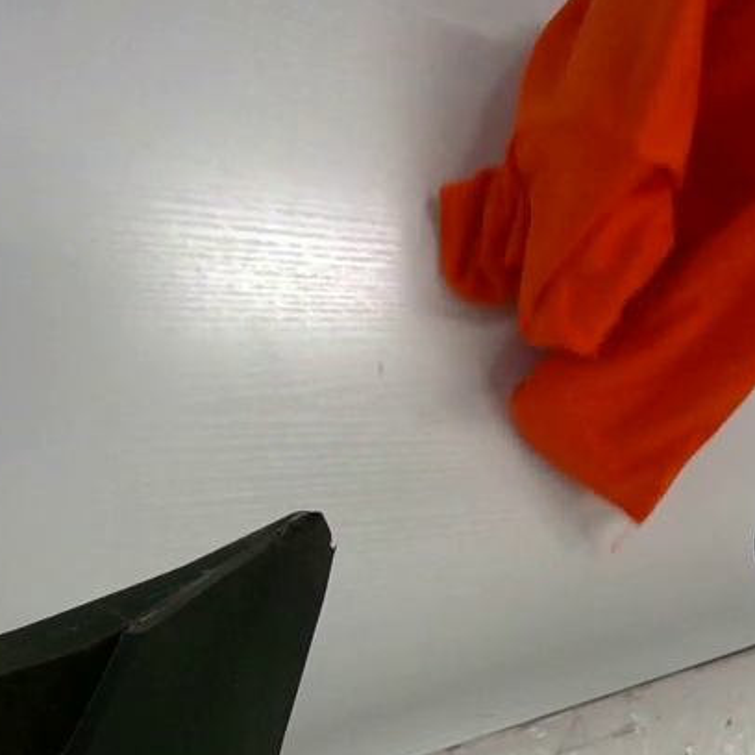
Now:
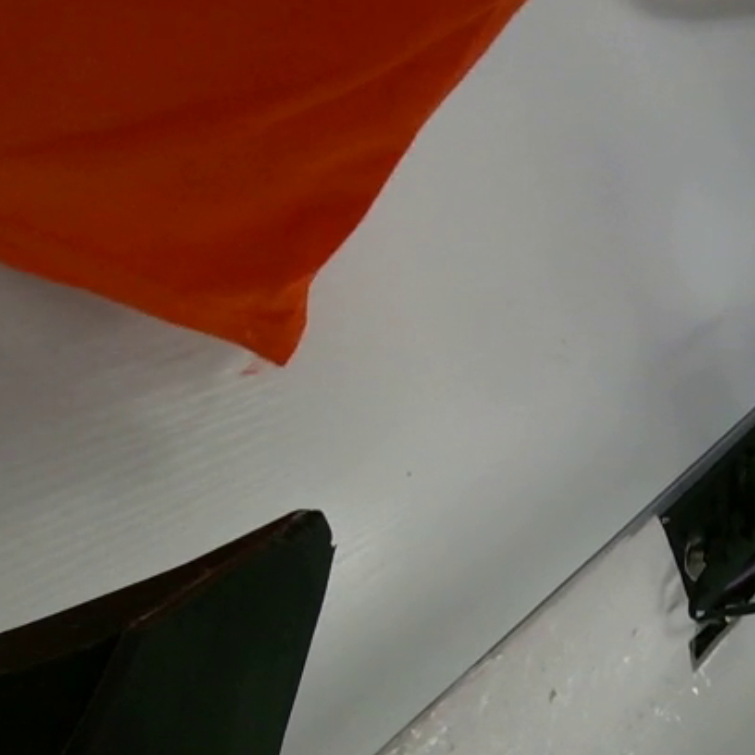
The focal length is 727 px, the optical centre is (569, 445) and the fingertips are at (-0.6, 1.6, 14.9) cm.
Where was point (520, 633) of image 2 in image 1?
[716, 666]
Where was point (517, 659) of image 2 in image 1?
[710, 683]
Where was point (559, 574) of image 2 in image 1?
[753, 636]
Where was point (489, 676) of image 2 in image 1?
[690, 683]
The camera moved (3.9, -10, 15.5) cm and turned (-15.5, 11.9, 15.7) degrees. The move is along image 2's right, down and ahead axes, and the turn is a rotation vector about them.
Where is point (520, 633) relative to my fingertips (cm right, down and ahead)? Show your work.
Same point in image 1: (716, 666)
Lens distortion: small
With the camera's turn undone = (716, 666) rotated by (15.5, -11.9, -15.7) degrees = (586, 437)
Parallax in y = 437 - 633 = -196 px
Pixels from centre = 437 - 445 = -8 px
Depth = (focal length * move down - pixels from centre * move ahead) / parallax = (727 * (-10) - (-8) * 15.5) / (-196) = (-7270 - (-124)) / (-196) = -7146 / (-196) = 36.5 cm
Right of the camera = (x - centre x) * depth / focal length = (520 - 569) * 36.5 / 727 = -2.5 cm
Down from the camera = (y - centre y) * depth / focal length = (633 - 445) * 36.5 / 727 = 9.4 cm
From the fingertips = (right, down, depth) - fingertips = (-2.5, 9.4, 36.5) - (-0.6, 1.6, 14.9) = (-1.9, 7.8, 21.6) cm
Between the fingers? no
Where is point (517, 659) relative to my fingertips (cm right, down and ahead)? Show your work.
Same point in image 1: (710, 683)
Lens distortion: small
With the camera's turn undone = (710, 683) rotated by (15.5, -11.9, -15.7) degrees = (585, 454)
Parallax in y = 454 - 659 = -205 px
Pixels from centre = 454 - 445 = 9 px
Depth = (focal length * move down - pixels from centre * move ahead) / parallax = (727 * (-10) - 9 * 15.5) / (-205) = (-7270 - 139.5) / (-205) = -7409.5 / (-205) = 36.1 cm
Right of the camera = (x - centre x) * depth / focal length = (517 - 569) * 36.1 / 727 = -2.6 cm
Down from the camera = (y - centre y) * depth / focal length = (659 - 445) * 36.1 / 727 = 10.6 cm
From the fingertips = (right, down, depth) - fingertips = (-2.6, 10.6, 36.1) - (-0.6, 1.6, 14.9) = (-2.0, 9.0, 21.2) cm
Between the fingers? no
